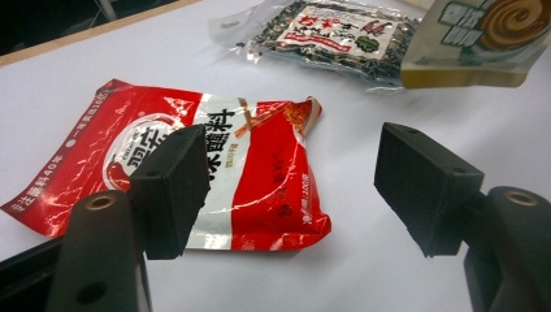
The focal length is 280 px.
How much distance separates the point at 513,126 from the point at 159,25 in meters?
0.43

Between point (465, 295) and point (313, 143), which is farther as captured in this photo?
point (313, 143)

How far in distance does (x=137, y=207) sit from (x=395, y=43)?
1.061 ft

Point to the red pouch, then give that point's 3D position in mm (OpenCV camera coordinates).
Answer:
(268, 187), at (-4, 22, 189)

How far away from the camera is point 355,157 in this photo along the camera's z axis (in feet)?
0.76

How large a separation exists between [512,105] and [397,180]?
0.26 meters

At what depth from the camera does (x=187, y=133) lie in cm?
10.2

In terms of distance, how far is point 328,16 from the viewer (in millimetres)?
355

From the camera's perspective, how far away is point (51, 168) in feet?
0.72

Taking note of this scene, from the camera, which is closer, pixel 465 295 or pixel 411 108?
pixel 465 295

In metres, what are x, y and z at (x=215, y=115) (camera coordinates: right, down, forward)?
(-0.055, -0.038, 0.263)

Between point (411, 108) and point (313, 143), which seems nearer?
point (313, 143)

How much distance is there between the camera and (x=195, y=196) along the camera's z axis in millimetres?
95

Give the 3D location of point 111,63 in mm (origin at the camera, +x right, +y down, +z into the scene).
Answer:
(-195, -111, 334)

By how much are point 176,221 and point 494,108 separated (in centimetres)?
30.5

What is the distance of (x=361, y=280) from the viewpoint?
17.2 cm

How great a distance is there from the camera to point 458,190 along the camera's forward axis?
74 millimetres

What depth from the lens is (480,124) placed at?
25.1cm
